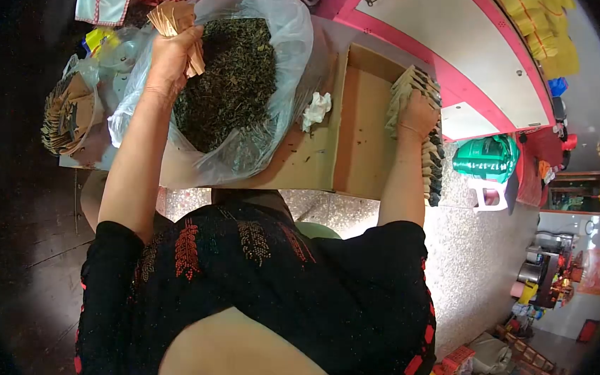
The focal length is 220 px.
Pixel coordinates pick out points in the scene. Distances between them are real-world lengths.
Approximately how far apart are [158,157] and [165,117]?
5.5 cm

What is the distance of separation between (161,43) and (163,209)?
833 millimetres

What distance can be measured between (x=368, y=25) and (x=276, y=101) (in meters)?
0.400

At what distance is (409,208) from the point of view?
335mm

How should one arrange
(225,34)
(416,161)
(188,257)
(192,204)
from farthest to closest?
(192,204), (416,161), (225,34), (188,257)

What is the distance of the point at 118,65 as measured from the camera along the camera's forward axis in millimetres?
308

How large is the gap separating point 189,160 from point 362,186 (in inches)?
14.06

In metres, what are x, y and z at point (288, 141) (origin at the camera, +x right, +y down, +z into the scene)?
(-0.022, -0.093, 0.429)

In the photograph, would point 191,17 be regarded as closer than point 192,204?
Yes

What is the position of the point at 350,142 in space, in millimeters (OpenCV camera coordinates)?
(112, -100, 465)

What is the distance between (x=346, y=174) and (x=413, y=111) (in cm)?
19.7

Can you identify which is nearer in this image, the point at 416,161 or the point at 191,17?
the point at 191,17

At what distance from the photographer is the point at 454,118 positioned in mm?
906

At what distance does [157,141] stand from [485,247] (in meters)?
2.697

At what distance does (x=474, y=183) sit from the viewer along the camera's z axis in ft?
4.543

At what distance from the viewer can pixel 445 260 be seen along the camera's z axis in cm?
135.3

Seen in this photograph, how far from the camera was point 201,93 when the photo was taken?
0.978 ft

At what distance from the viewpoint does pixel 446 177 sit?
52.75 inches

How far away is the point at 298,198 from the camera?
3.282 ft

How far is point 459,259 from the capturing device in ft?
4.654

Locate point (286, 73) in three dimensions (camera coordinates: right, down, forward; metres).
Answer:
(-0.023, -0.196, 0.336)

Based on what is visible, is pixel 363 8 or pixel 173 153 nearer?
pixel 173 153

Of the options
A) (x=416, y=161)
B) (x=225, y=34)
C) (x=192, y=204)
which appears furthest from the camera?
(x=192, y=204)
